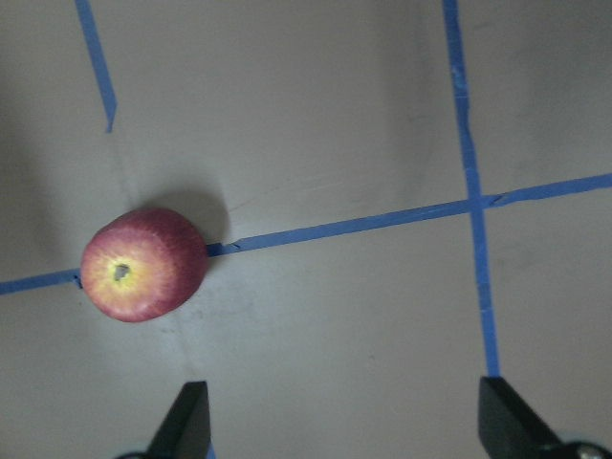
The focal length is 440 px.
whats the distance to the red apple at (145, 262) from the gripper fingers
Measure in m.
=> 0.17 metres
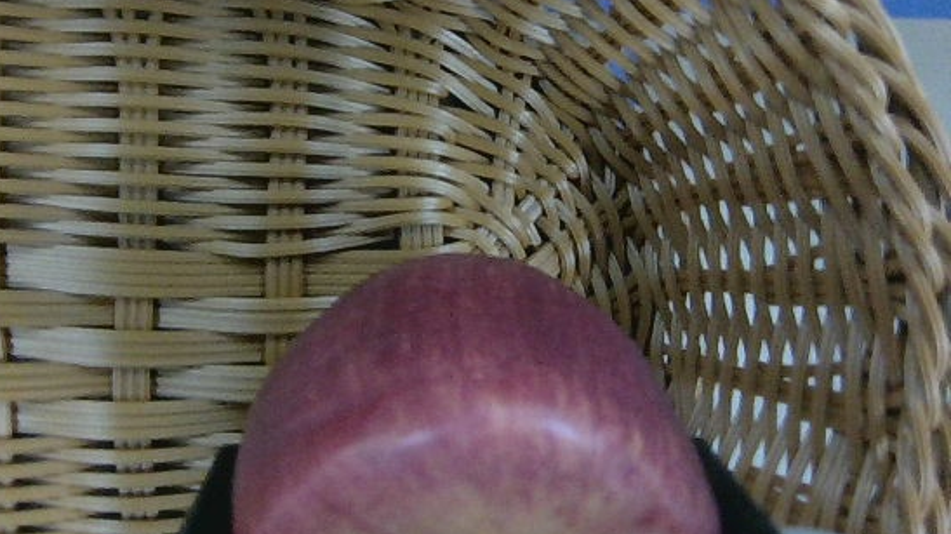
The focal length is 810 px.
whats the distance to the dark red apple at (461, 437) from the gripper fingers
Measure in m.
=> 0.05 metres
